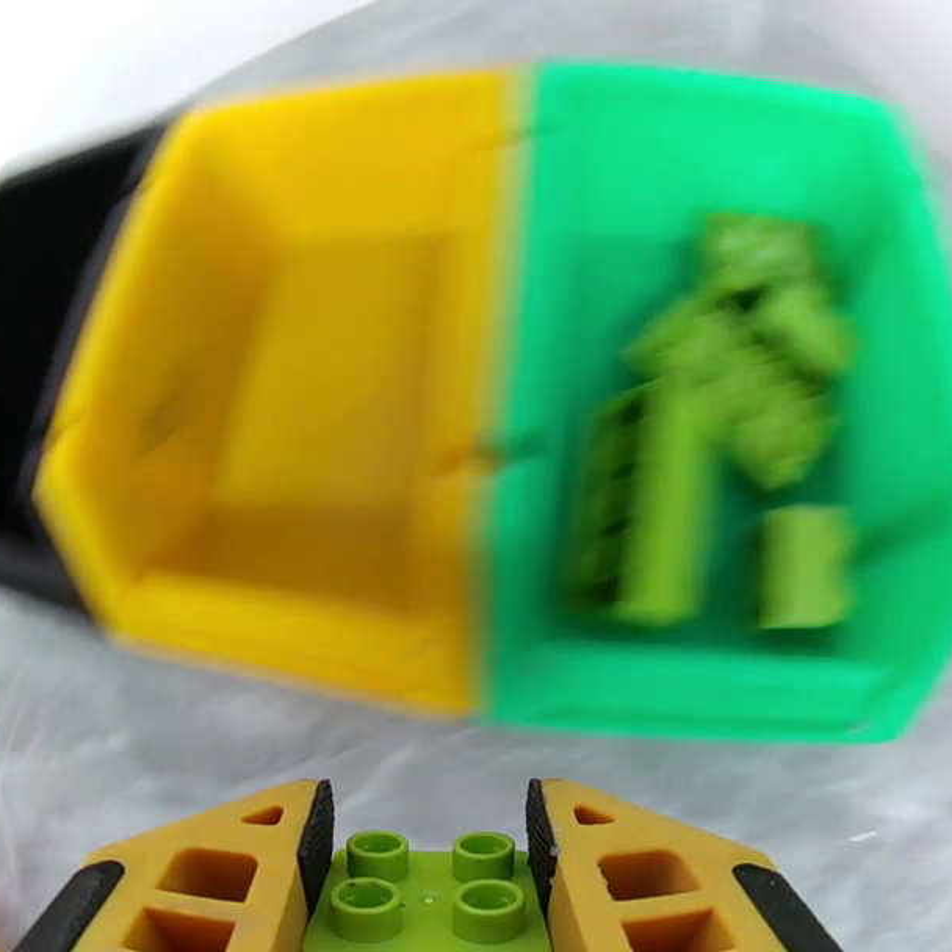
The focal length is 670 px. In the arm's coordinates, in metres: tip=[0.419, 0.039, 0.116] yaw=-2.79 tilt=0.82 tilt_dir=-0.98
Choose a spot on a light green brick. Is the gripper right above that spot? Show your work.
Light green brick: pixel (425, 897)
Spot straight below the gripper: (437, 808)
Error right in the image ≈ 0.002 m
Error up in the image ≈ -0.009 m
Image right, in the arm's axes = (cos(yaw), sin(yaw)) = (cos(-2.79), sin(-2.79)) = (-0.939, -0.344)
Image up, in the arm's axes = (-sin(yaw), cos(yaw)) = (0.344, -0.939)
Move = error right × image right + error up × image up = 0.002 × (-0.939, -0.344) + (-0.009) × (0.344, -0.939) = (-0.005, 0.008) m
Target = tip + move = (0.419, 0.039) + (-0.005, 0.008) = (0.414, 0.047) m
Distance to move = √((-0.005)² + 0.008²) = 0.009 m
Lined up (within 0.02 m)? 0.009 < 0.02, so yes
